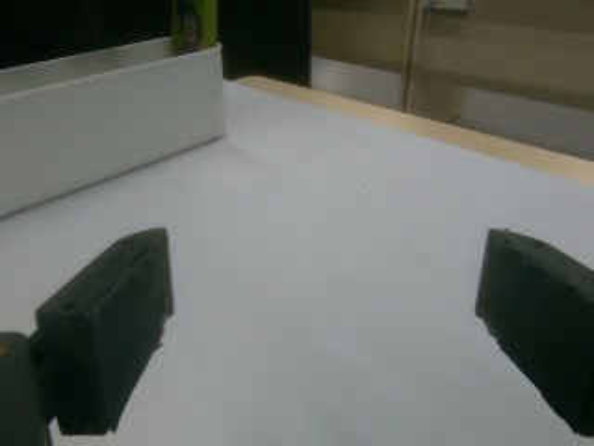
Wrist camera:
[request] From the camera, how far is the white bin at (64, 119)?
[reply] I'd say 33.0 centimeters.
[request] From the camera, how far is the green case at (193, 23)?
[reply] I'd say 41.6 centimeters.
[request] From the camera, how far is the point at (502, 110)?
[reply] I'd say 226.7 centimeters.
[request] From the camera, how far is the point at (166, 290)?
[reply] I'd say 8.8 centimeters.
